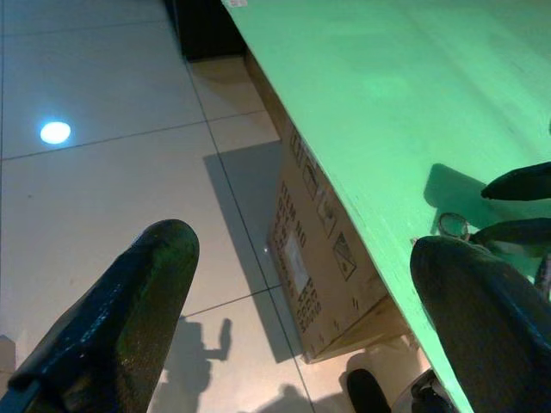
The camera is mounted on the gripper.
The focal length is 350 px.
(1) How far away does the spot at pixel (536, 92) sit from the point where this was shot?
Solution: Somewhere near 37.3cm.
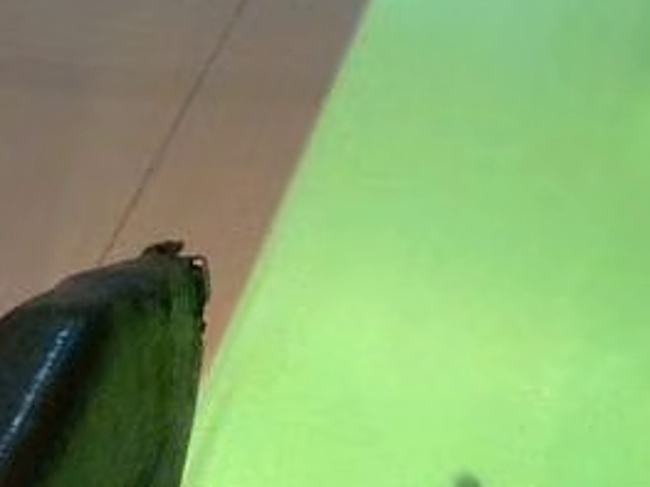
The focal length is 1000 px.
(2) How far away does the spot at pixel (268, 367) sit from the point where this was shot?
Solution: Somewhere near 25.2cm.
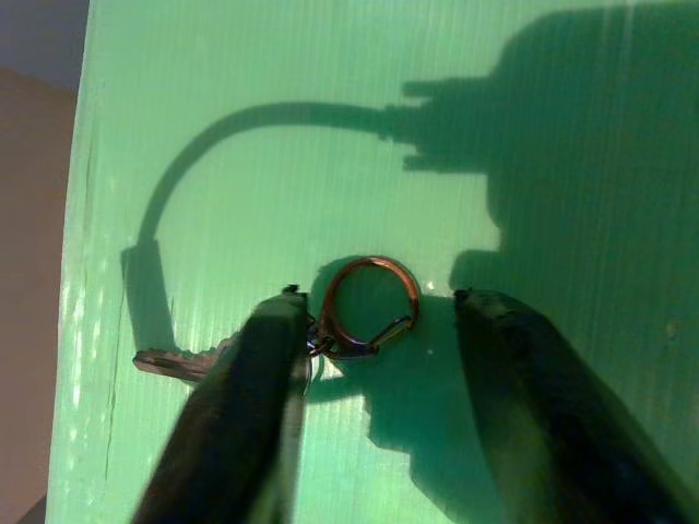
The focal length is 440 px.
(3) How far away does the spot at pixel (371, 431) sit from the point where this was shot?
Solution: Somewhere near 11.7cm.
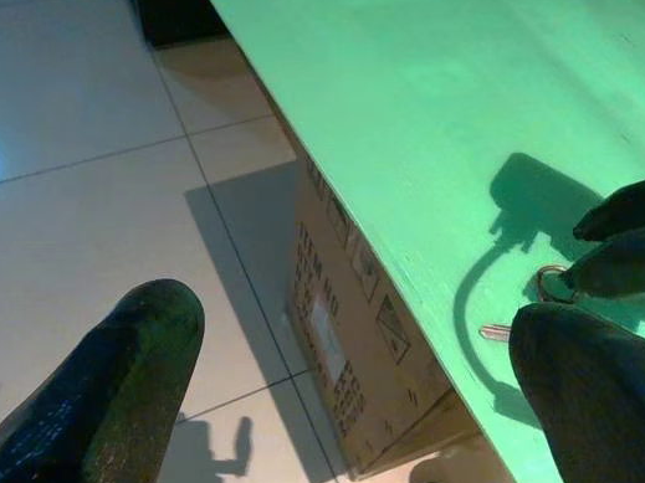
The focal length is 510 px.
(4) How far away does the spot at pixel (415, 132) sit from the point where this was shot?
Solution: Somewhere near 31.6cm.
